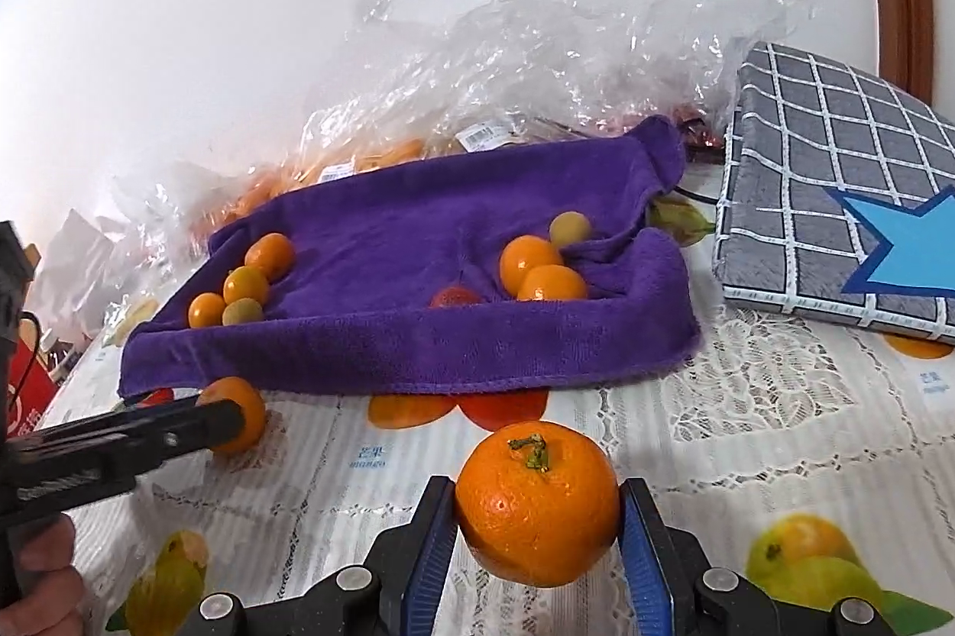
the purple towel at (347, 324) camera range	7.6 inches.
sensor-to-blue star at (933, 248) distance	7.3 inches.
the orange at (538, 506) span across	1.5 inches.
